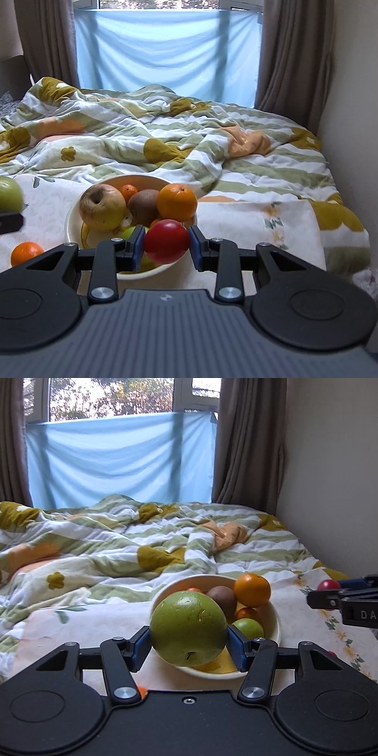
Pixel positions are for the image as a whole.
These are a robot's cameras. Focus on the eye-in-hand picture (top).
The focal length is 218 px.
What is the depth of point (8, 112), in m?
1.009
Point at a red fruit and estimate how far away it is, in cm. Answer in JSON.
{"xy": [166, 241], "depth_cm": 12.5}
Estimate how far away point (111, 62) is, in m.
1.378
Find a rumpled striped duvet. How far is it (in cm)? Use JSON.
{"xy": [133, 140], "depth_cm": 79.0}
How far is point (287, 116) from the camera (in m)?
1.183
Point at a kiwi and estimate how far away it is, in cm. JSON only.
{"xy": [143, 203], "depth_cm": 31.6}
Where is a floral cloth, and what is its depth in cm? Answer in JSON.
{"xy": [250, 221], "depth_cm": 34.1}
